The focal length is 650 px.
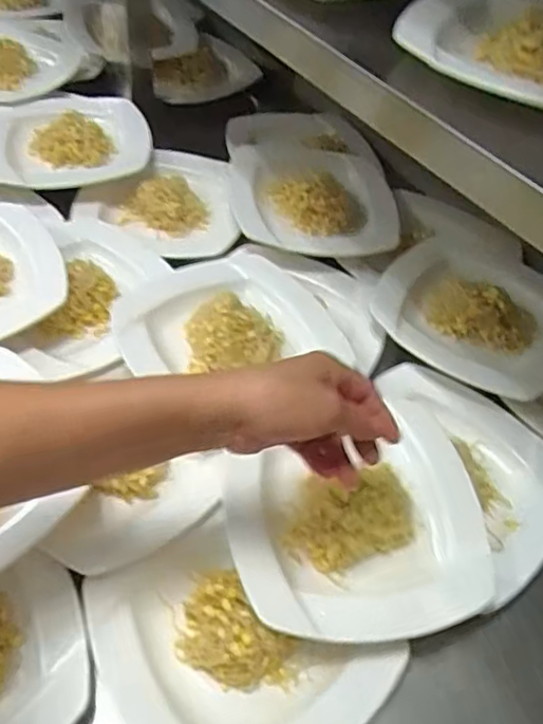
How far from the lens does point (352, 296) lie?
0.697 m

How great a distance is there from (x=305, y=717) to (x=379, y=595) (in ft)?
0.313

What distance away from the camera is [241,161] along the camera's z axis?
78.0cm

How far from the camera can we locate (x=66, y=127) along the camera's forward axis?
2.556 feet

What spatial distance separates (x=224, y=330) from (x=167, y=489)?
0.494ft

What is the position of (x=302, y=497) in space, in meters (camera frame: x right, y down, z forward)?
(0.025, 0.108, 0.535)

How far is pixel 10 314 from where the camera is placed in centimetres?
62.6

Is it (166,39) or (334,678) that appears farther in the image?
(166,39)

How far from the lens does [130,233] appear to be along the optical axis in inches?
29.93

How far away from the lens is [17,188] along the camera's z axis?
73.4cm

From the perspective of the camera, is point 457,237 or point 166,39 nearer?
point 457,237

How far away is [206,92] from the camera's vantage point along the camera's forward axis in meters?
0.942

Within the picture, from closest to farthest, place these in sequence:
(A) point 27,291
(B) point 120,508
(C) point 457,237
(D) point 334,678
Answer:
(D) point 334,678, (B) point 120,508, (A) point 27,291, (C) point 457,237

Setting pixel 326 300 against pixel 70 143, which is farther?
pixel 70 143

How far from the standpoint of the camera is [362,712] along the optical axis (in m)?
0.469

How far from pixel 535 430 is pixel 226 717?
0.354m

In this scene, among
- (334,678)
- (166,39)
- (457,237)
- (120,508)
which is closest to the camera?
(334,678)

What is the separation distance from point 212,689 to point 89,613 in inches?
4.14

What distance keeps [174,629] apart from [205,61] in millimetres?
806

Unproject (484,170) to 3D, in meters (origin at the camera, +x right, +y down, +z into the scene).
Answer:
(0.225, -0.202, 0.674)

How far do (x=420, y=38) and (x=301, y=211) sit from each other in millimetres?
290

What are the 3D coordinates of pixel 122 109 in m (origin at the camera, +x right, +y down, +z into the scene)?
(-0.198, -0.334, 0.840)

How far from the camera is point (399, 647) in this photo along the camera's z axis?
1.626 feet
